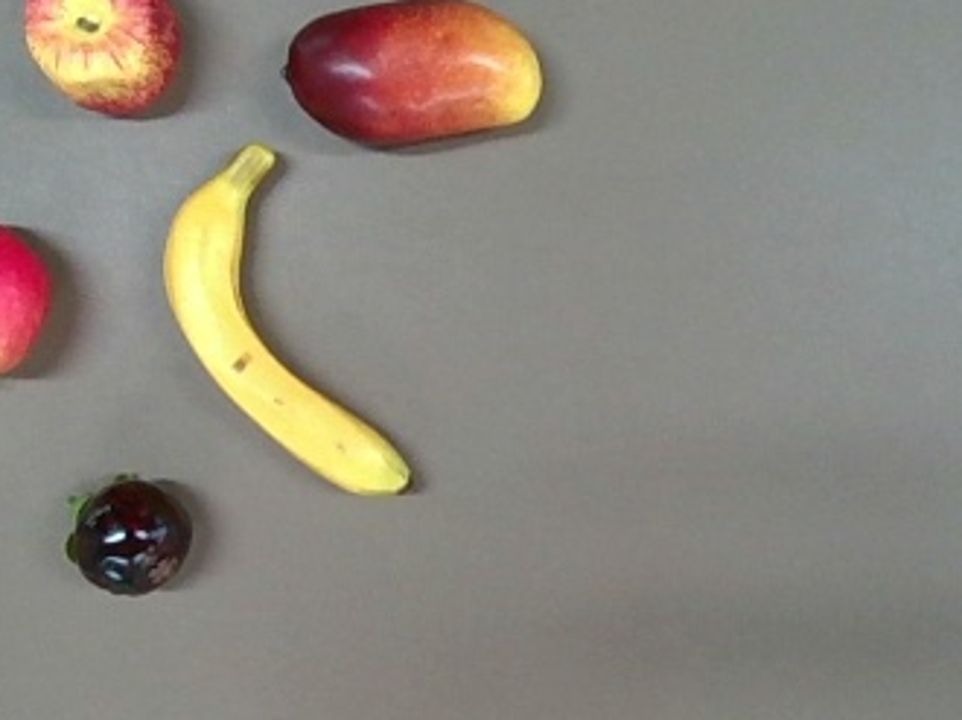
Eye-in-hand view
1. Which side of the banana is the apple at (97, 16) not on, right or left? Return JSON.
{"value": "right"}
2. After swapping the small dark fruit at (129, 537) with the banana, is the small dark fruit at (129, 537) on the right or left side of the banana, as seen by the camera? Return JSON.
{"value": "right"}
